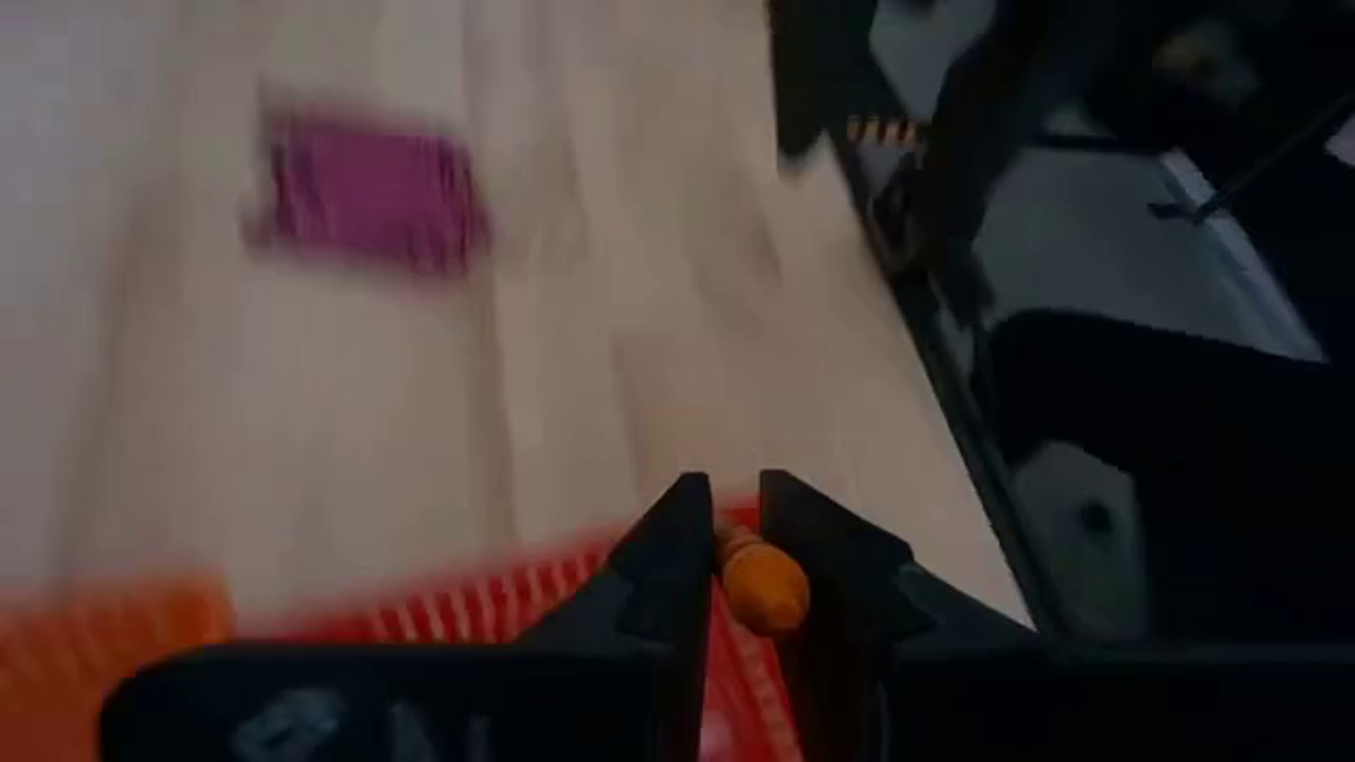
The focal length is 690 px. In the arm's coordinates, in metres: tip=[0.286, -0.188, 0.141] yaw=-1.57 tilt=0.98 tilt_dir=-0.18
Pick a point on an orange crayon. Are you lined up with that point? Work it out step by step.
Orange crayon: at (756, 581)
Spot straight below the gripper: (603, 690)
Gap right in the image ≈ -0.008 m, after correcting for the viewing angle (in raw pixels, the point is right of the landing spot)
Gap up in the image ≈ -0.021 m, after correcting for the viewing angle (in raw pixels, the point is above the landing spot)
Image right, in the arm's axes = (cos(yaw), sin(yaw)) = (cos(-1.57), sin(-1.57)) = (0.001, -1.000)
Image up, in the arm's axes = (-sin(yaw), cos(yaw)) = (1.000, 0.001)
Move = gap right × image right + gap up × image up = -0.008 × (0.001, -1.000) + (-0.021) × (1.000, 0.001) = (-0.021, 0.008) m
Target = tip + move = (0.286, -0.188) + (-0.021, 0.008) = (0.265, -0.180) m
Distance to move = √((-0.021)² + 0.008²) = 0.022 m
Lined up (within 0.02 m)? 0.022 ≥ 0.02, so no
